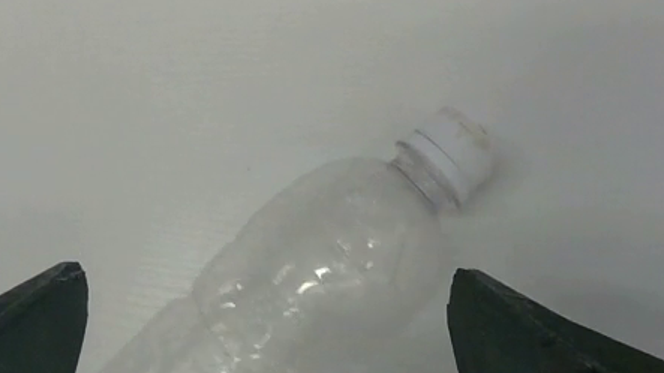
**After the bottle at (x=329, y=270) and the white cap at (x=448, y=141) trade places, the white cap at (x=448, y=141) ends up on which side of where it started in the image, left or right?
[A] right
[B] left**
B

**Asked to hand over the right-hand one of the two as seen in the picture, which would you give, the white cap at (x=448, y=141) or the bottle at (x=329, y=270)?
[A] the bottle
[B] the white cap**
B

